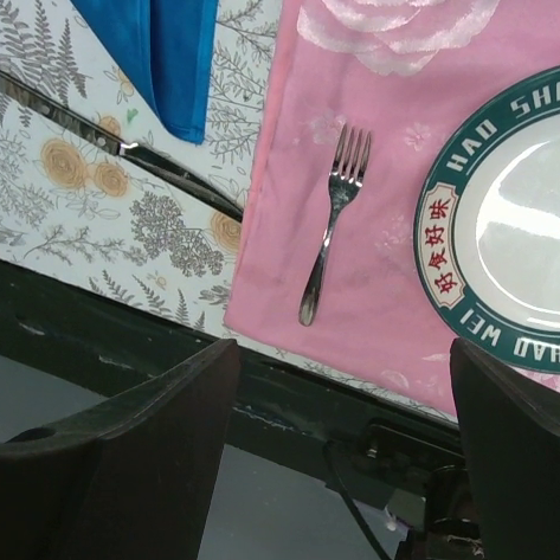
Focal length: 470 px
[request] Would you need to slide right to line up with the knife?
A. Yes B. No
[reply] B. No
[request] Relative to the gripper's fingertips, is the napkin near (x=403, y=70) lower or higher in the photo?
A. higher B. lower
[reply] A. higher
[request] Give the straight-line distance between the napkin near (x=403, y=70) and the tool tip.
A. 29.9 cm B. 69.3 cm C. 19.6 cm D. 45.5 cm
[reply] C. 19.6 cm
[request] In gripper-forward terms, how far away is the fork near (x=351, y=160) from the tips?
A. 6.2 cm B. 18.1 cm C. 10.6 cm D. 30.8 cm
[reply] B. 18.1 cm
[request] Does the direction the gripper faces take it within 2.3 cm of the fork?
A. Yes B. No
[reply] B. No
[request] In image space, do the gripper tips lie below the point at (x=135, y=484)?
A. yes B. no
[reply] B. no
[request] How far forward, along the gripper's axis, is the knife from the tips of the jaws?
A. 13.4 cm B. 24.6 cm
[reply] B. 24.6 cm
